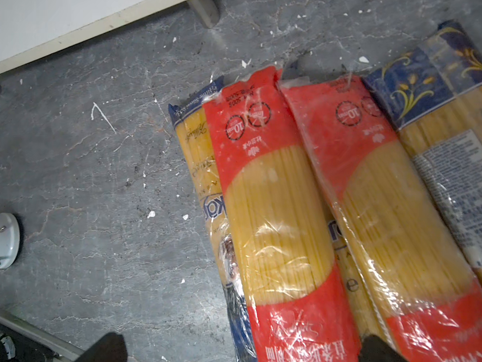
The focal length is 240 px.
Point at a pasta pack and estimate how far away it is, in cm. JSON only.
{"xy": [450, 334], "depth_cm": 16.0}
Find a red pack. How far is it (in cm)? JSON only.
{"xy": [305, 331], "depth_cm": 18.0}
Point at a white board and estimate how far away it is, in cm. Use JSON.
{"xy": [8, 25], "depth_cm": 34.9}
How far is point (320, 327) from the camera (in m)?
0.177
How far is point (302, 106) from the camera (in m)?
0.202
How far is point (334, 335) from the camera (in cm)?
17.5
